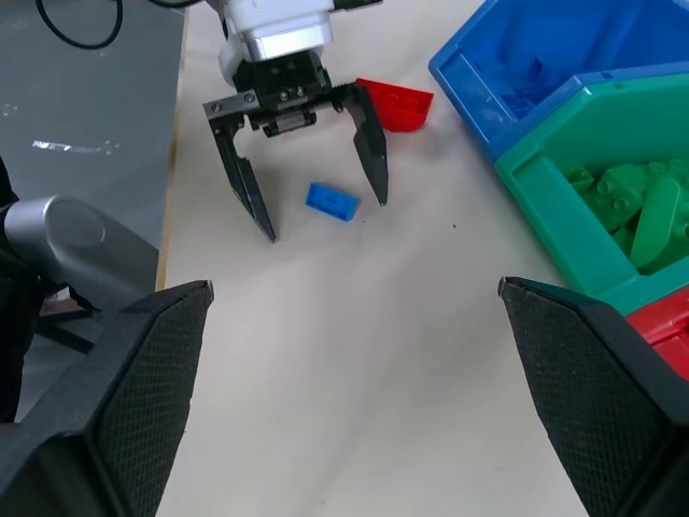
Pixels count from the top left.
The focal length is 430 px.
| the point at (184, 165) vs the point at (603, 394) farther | The point at (184, 165) |
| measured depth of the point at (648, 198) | 24 centimetres |
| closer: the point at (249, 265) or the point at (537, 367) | The point at (537, 367) |
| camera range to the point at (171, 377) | 8 centimetres |
